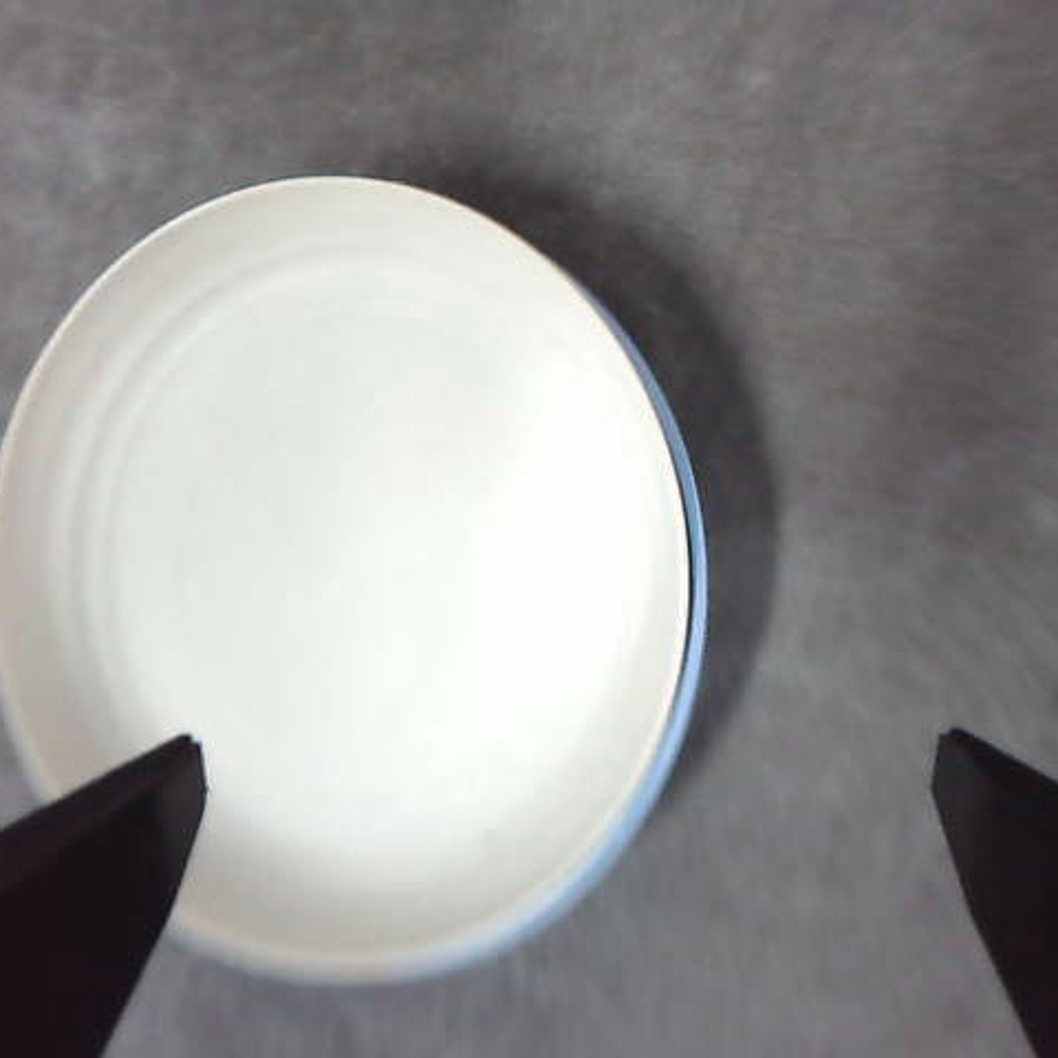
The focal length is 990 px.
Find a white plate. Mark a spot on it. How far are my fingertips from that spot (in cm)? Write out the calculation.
Where the fingertips would meet: pixel (576, 764), depth ~ 12.3 cm
White plate: pixel (342, 508), depth ~ 27.3 cm
Ahead = object depth - fingertip depth = 27.3 - 12.3 = 15.0 cm
Right of the fingertips ~ -6.3 cm
Down from the fingertips ~ -3.5 cm
Distance = sqrt(ahead**2 + right**2 + down**2) = sqrt(15.0**2 + (-6.3)**2 + (-3.5)**2) = 16.6 cm
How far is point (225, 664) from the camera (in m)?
0.285
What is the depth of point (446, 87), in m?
0.278
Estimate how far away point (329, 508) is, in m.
0.275
